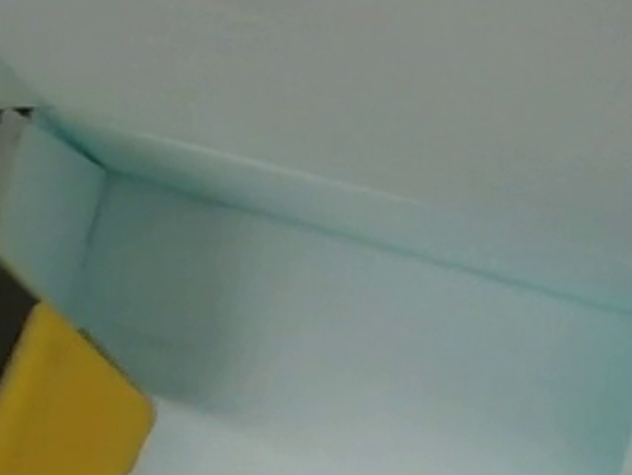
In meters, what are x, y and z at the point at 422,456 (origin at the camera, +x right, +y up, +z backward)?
(0.021, -0.044, -0.188)

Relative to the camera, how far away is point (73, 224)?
18.8 centimetres

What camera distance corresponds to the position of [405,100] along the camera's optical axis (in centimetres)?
12.2

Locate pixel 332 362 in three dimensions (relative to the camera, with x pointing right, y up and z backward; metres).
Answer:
(0.003, -0.025, -0.191)

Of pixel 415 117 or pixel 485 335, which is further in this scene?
pixel 485 335

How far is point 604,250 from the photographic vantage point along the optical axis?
0.517 feet

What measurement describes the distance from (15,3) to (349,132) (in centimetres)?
4.8

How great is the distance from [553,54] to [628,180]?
32mm

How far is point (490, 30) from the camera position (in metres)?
0.100

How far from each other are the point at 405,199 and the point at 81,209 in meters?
0.069

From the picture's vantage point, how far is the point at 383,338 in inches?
7.59

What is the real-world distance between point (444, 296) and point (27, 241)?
82mm

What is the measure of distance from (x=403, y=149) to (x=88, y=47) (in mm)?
46

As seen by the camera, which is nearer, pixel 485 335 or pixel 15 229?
pixel 15 229

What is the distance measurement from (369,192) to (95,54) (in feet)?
0.167

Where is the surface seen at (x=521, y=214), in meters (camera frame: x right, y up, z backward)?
(0.032, 0.003, -0.151)

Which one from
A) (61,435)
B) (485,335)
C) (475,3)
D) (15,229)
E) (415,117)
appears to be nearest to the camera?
(475,3)

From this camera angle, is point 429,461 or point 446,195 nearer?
point 446,195

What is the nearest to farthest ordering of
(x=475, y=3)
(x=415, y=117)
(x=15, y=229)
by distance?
1. (x=475, y=3)
2. (x=415, y=117)
3. (x=15, y=229)

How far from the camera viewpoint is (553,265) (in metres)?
0.173

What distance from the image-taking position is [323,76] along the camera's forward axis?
0.121 m

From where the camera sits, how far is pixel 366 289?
7.62 inches

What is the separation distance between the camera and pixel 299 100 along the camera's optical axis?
131 millimetres
